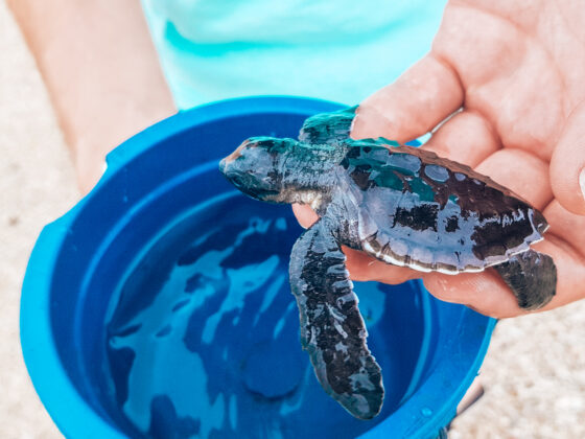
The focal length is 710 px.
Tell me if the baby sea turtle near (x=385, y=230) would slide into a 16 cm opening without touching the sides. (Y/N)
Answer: Y
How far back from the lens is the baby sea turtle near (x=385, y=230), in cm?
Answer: Maybe 20.0 cm.
